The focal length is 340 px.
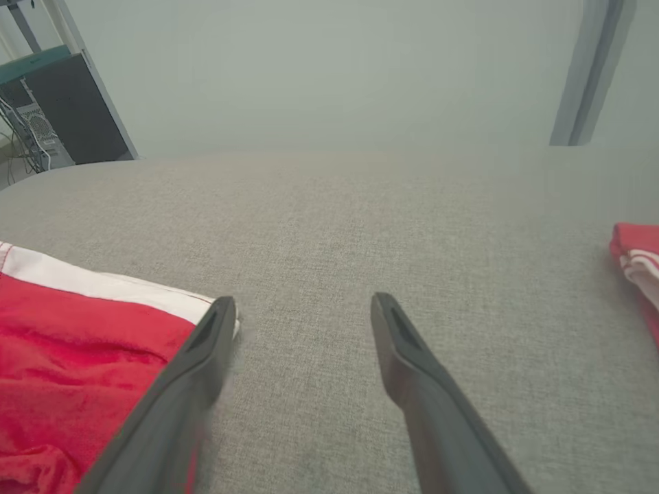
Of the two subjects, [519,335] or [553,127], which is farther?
[553,127]

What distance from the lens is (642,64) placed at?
54.2 centimetres

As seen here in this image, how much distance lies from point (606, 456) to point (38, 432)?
22.7cm

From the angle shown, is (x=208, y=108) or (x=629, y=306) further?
(x=208, y=108)

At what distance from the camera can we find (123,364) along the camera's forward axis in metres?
0.145

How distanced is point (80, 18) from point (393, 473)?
38.93 inches

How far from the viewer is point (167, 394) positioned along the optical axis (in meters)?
0.067

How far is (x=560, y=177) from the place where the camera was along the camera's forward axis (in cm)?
30.8

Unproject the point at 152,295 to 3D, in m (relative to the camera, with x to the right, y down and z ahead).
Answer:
(-0.102, 0.028, 0.183)

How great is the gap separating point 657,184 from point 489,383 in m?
0.250

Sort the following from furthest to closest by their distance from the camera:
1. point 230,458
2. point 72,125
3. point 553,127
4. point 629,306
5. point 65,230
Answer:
point 72,125
point 553,127
point 65,230
point 629,306
point 230,458

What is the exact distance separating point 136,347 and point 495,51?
0.662 meters

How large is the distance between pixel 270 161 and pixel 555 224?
30.2 centimetres

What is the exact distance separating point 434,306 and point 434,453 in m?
0.145

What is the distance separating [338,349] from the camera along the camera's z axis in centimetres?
18.8

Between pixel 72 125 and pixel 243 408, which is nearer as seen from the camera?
pixel 243 408

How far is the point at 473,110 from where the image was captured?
2.084 feet

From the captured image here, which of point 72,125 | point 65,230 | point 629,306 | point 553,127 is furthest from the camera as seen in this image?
point 72,125

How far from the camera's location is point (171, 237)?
30.2cm

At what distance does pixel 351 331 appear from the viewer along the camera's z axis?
196 millimetres

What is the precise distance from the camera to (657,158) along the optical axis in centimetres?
33.0

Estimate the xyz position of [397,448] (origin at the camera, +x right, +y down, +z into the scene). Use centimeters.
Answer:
(3.0, 9.1, 14.7)

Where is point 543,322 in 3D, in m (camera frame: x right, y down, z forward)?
(0.114, 0.041, 0.187)
